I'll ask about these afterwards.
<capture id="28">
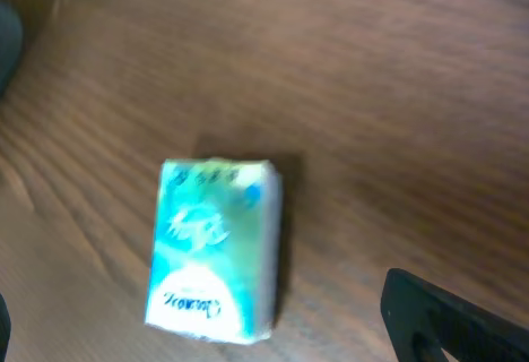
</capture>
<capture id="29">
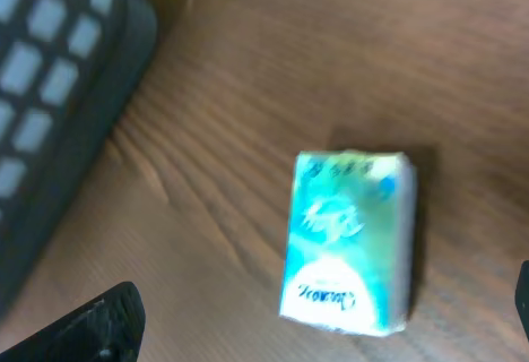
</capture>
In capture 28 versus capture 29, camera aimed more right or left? right
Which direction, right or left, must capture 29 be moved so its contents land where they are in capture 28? left
